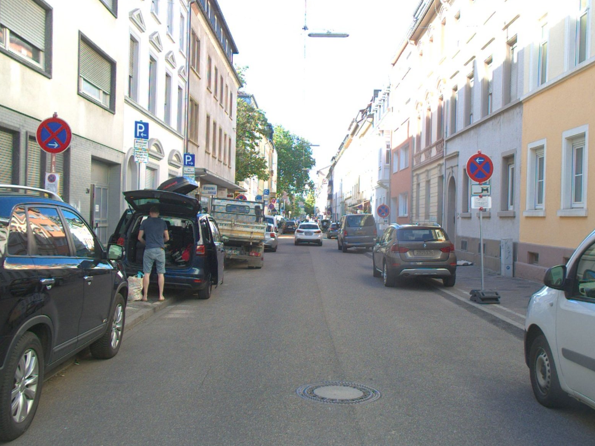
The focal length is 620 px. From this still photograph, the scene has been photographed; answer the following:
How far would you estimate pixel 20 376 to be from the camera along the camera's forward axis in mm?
4347

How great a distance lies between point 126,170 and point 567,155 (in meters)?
13.1

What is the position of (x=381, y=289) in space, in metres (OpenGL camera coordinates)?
(2.00, -1.51, -14.63)

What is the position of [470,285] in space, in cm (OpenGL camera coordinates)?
(440, -150, -1551)

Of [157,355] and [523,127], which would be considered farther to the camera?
[523,127]

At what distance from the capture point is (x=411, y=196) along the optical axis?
114 feet

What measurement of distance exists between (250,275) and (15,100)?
787 centimetres

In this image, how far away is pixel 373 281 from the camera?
657 inches

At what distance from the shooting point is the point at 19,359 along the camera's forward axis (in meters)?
4.34

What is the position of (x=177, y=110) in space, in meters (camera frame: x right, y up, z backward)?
(-5.36, 4.77, -27.68)

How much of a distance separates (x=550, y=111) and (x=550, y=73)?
3.09 ft

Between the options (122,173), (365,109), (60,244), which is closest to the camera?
(60,244)

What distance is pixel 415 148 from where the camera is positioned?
34.3 meters

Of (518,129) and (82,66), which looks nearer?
(82,66)

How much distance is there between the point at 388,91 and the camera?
4555cm

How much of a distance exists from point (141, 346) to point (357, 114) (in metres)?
67.3

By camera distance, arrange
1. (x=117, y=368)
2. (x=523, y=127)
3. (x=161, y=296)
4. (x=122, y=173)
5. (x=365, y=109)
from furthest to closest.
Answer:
1. (x=365, y=109)
2. (x=122, y=173)
3. (x=523, y=127)
4. (x=161, y=296)
5. (x=117, y=368)

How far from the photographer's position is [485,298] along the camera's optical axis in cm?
1226

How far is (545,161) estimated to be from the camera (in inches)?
624

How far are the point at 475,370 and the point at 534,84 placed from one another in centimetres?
1222

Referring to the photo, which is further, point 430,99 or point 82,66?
point 430,99

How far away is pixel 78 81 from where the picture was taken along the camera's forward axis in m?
15.5

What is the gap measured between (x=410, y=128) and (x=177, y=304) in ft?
85.8
